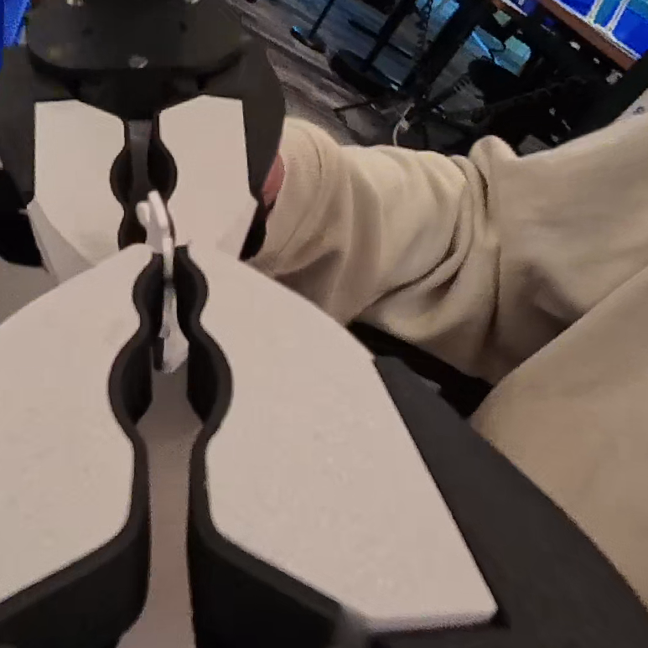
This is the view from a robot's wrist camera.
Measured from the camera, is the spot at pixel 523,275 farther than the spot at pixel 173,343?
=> Yes
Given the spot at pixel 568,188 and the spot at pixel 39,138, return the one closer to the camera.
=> spot at pixel 39,138
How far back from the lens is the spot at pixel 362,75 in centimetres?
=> 376.9
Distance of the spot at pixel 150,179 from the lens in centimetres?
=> 19.9
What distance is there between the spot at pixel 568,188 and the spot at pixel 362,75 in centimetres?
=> 355.3
